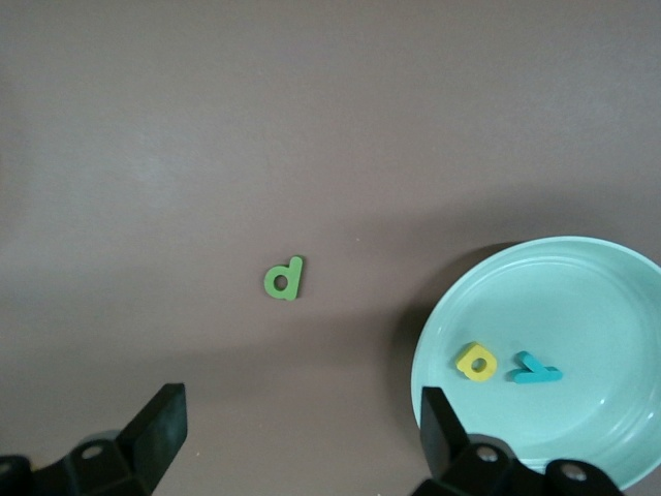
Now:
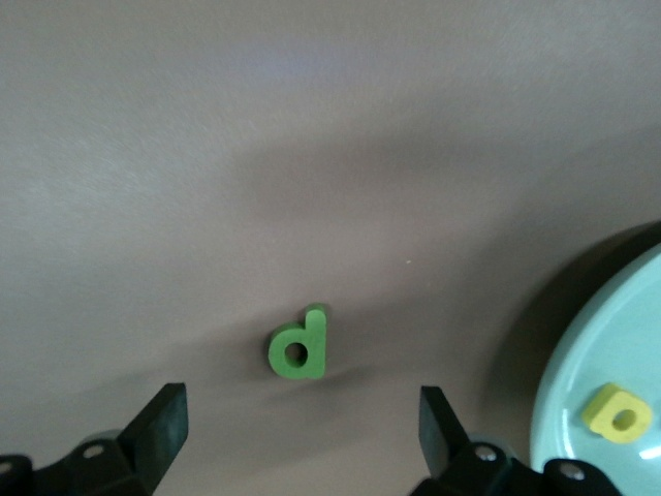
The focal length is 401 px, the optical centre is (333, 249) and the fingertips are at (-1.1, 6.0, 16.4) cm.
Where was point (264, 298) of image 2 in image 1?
[268, 245]
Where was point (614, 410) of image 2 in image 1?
[472, 358]
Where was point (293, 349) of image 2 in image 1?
[279, 279]
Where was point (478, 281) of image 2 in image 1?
[397, 260]
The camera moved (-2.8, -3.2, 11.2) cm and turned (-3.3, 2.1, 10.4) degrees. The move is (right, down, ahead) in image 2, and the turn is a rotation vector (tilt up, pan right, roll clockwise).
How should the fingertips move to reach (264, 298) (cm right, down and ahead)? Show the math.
Match in image 1: (268, 245)
Lens distortion: small
With the camera's turn undone = (268, 245) rotated by (3.3, -2.1, -10.4) degrees = (251, 235)
Parallax in y = 235 - 298 = -63 px
Pixels from centre = 235 - 249 = -14 px
Depth = (focal length * move down - pixels from centre * move ahead) / parallax = (401 * (-3.2) - (-14) * 11.2) / (-63) = (-1283.2 - (-156.8)) / (-63) = -1126.4 / (-63) = 17.9 cm
Right of the camera = (x - centre x) * depth / focal length = (264 - 333) * 17.9 / 401 = -3.1 cm
Down from the camera = (y - centre y) * depth / focal length = (298 - 249) * 17.9 / 401 = 2.2 cm
From the fingertips = (right, down, depth) - fingertips = (-3.1, 2.2, 17.9) - (-1.1, 6.0, 16.4) = (-2.0, -3.8, 1.5) cm
Would closing now pinch that exact spot? no
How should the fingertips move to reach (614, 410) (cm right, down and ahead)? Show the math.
Match in image 1: (472, 358)
Lens distortion: small
With the camera's turn undone = (472, 358) rotated by (3.3, -2.1, -10.4) degrees = (469, 308)
Parallax in x = 469 - 614 = -145 px
Pixels from centre = 469 - 333 = 136 px
Depth = (focal length * move right - pixels from centre * move ahead) / parallax = (401 * (-2.8) - 136 * 11.2) / (-145) = (-1122.8 - 1523.2) / (-145) = -2646 / (-145) = 18.2 cm
Right of the camera ~ 12.9 cm
Down from the camera ~ 7.4 cm
From the fingertips = (right, down, depth) - fingertips = (12.9, 7.4, 18.2) - (-1.1, 6.0, 16.4) = (14.0, 1.4, 1.8) cm
Would closing now pinch that exact spot? no
